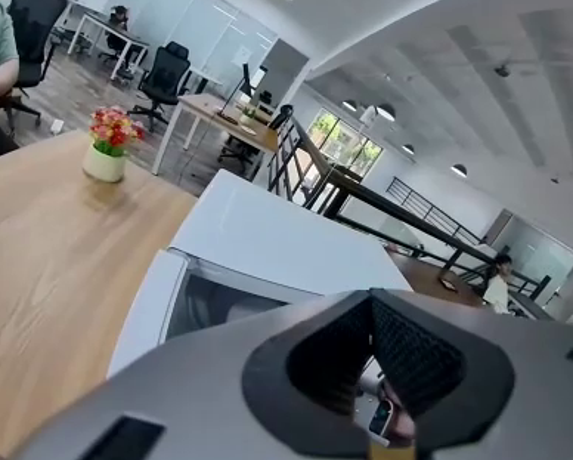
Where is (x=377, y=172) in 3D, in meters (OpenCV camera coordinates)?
(2.377, -1.506, 5.482)

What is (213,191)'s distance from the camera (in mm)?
386

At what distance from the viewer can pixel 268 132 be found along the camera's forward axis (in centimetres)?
240.9

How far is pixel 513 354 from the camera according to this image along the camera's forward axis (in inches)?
1.59

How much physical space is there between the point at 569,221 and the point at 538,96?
3.50 meters

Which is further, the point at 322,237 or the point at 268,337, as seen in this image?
the point at 322,237

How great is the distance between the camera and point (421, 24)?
857 millimetres

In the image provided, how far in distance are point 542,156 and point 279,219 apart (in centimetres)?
523.6

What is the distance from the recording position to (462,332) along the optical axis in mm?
58

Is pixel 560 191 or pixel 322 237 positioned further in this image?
pixel 560 191

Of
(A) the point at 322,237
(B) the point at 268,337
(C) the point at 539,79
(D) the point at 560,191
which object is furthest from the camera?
(D) the point at 560,191

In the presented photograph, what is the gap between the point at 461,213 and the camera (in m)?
4.80

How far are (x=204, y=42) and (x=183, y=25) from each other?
555 millimetres

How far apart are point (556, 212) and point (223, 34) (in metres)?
8.40

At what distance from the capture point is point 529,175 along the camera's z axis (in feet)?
10.03

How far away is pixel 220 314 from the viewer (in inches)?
18.28

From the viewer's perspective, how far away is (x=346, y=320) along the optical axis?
9.4cm

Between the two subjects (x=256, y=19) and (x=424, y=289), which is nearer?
(x=424, y=289)

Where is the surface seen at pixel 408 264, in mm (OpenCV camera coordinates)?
(788, 259, 1362)

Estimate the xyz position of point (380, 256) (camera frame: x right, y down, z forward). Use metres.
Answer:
(0.219, 0.071, 0.512)

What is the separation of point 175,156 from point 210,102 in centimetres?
79.7

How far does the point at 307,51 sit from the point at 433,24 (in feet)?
13.14

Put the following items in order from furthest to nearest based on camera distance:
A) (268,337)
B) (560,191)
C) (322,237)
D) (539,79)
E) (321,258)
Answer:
(560,191), (539,79), (322,237), (321,258), (268,337)
